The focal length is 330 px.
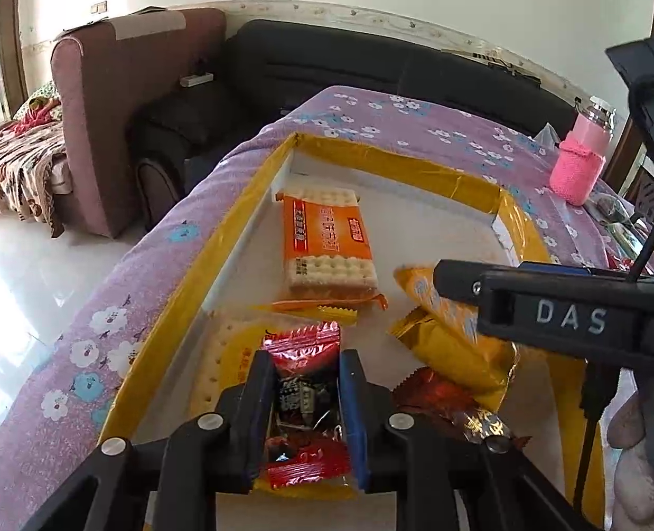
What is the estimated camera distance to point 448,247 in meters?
0.257

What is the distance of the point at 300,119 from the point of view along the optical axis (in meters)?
0.407

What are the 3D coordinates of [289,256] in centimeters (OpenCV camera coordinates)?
(-2.2, -0.5, 19.2)

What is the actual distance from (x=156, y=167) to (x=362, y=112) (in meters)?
0.924

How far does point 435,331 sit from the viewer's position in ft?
0.543

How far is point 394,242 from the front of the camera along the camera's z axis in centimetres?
24.7

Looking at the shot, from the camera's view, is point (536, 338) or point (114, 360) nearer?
point (536, 338)

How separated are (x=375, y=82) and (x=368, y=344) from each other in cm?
139.2

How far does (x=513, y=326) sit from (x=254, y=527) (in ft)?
0.408

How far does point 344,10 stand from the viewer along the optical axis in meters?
1.253

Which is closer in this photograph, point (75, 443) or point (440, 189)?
point (75, 443)

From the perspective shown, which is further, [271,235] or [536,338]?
[271,235]

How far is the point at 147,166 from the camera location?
108.2cm

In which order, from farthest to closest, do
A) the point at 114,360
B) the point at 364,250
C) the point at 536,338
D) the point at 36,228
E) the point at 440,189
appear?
the point at 36,228
the point at 440,189
the point at 364,250
the point at 114,360
the point at 536,338

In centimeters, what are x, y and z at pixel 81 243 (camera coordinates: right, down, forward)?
(-109.2, -11.1, 115.2)

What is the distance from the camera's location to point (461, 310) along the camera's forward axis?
166 mm

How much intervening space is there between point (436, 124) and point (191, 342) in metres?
0.543

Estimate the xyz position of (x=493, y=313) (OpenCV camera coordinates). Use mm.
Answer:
(48, 13, 84)

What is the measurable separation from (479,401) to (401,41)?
1.562 metres

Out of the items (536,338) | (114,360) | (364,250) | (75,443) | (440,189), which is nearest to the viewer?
(536,338)

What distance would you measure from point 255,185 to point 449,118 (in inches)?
19.78

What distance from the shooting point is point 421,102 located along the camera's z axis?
1.974 feet

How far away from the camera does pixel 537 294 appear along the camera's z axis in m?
0.075
